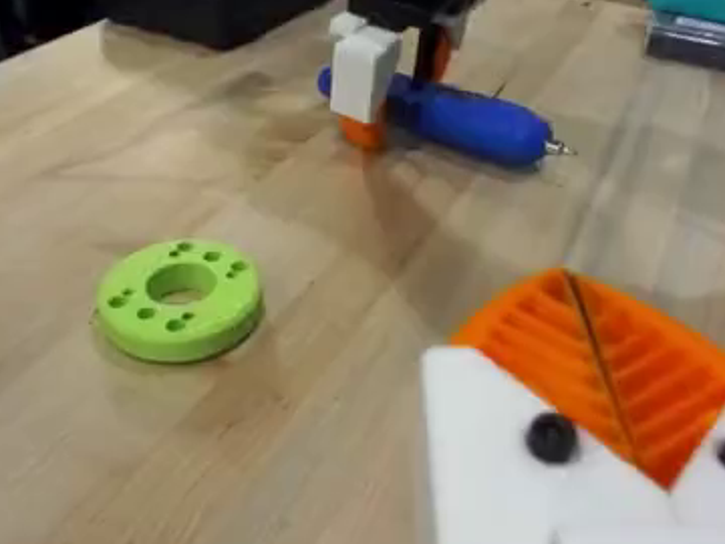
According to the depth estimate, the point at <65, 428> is 0.356 meters from the camera.
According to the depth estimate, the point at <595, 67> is 0.734 meters from the camera.
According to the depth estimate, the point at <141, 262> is 0.424 meters from the camera.
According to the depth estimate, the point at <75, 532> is 0.313 meters from the camera.
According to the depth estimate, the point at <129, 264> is 0.424 meters from the camera.
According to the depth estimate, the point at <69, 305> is 0.425 meters from the camera.
